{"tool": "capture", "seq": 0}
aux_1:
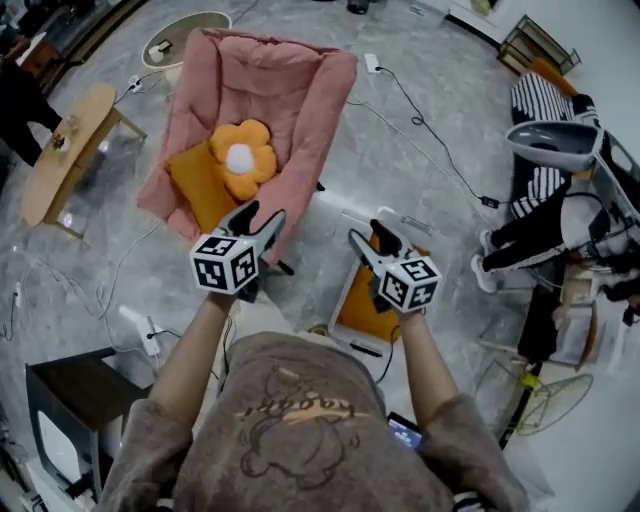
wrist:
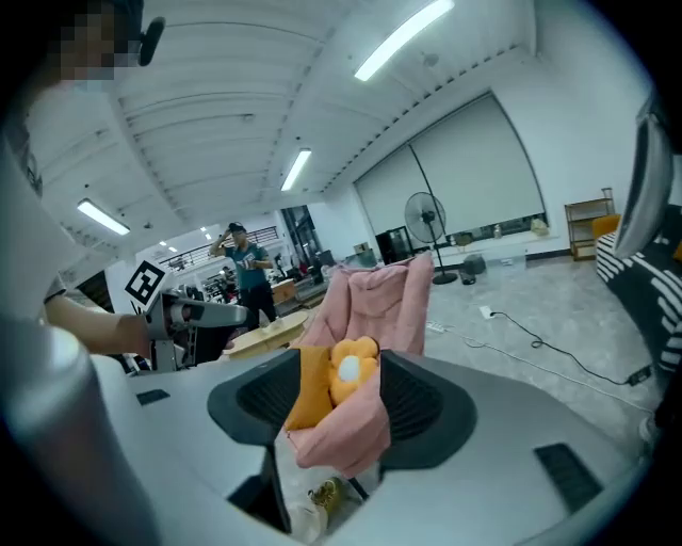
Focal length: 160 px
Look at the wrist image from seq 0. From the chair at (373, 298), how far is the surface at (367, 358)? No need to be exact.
~0.3 meters.

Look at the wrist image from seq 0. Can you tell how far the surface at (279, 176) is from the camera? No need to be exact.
~2.9 meters.

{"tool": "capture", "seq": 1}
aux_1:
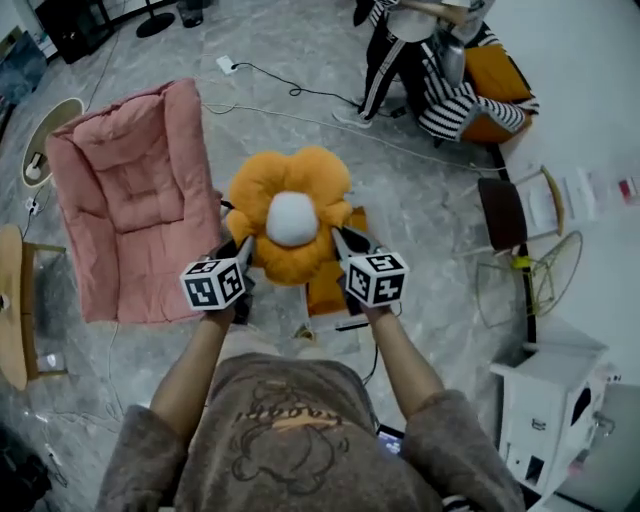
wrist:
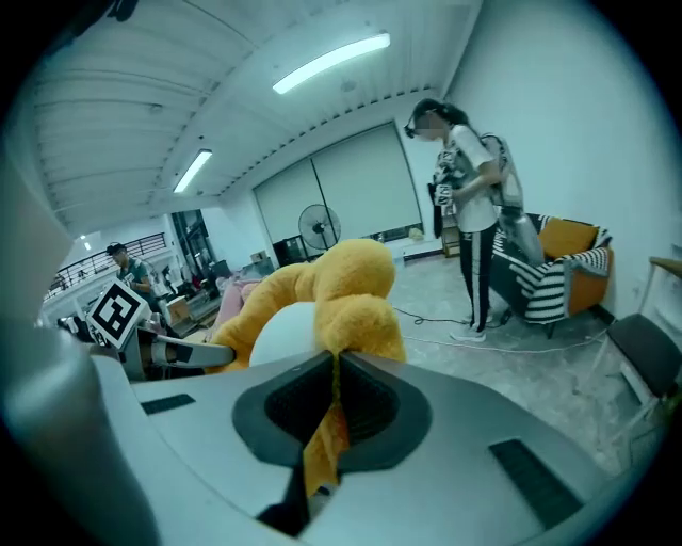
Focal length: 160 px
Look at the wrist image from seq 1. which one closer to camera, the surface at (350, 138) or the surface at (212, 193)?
The surface at (350, 138).

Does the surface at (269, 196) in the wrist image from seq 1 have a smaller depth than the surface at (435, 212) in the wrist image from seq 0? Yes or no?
No.

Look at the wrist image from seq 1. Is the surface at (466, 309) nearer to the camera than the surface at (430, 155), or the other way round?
The surface at (466, 309).

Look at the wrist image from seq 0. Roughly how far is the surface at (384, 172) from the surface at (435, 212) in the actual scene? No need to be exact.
~1.7 meters.

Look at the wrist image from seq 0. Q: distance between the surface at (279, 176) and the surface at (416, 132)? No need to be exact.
~2.8 meters.

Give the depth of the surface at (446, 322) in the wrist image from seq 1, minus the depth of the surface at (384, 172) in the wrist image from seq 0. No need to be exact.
-2.0 meters.

